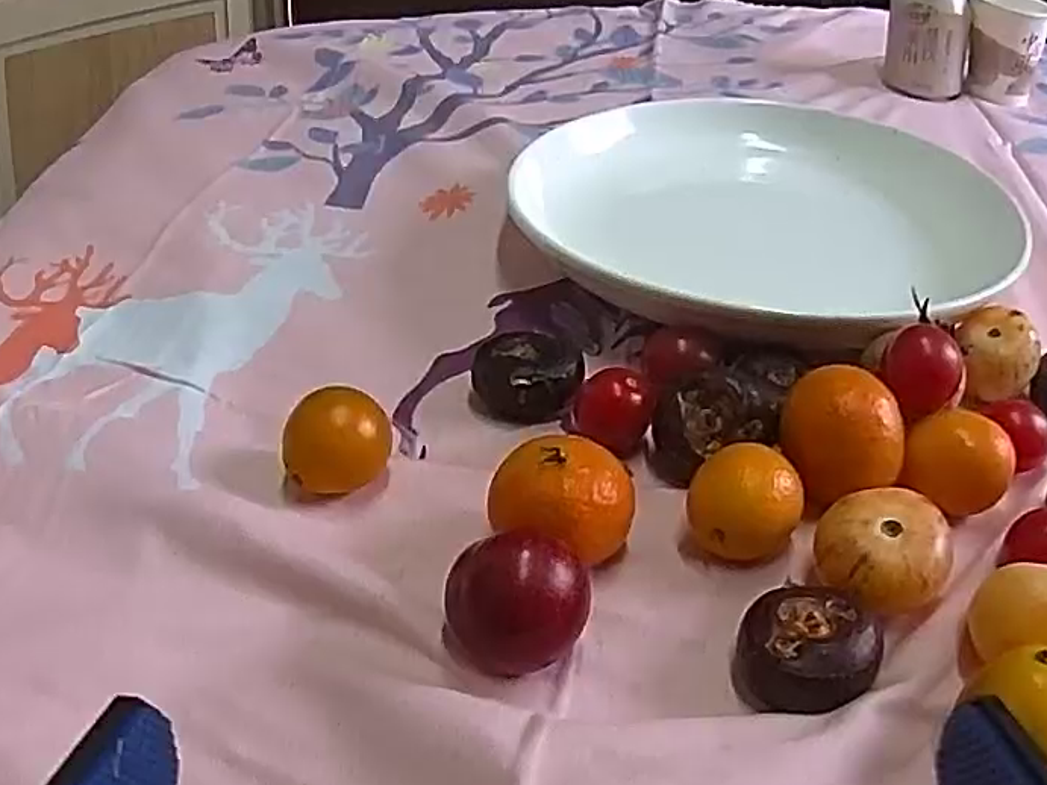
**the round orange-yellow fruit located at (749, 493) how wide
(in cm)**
about 3.7cm

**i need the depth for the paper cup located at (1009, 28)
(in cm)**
about 59.8cm

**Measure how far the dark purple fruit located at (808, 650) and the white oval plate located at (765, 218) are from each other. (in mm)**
about 286mm

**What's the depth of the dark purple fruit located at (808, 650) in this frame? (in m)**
about 0.241m

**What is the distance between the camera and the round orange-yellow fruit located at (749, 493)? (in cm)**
about 28.0cm

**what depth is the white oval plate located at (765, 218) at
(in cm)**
about 46.5cm

